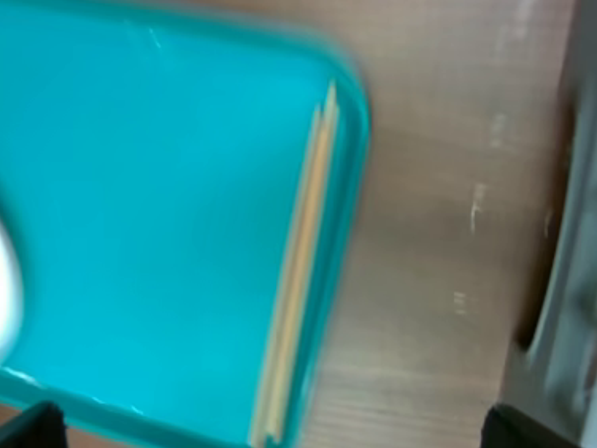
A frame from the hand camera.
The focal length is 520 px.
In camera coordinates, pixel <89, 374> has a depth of 38 cm.
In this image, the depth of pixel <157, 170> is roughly 33 cm.
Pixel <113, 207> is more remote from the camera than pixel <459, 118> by 5 cm.
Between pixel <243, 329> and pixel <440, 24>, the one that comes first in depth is pixel <440, 24>.
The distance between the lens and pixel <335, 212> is 32 cm.
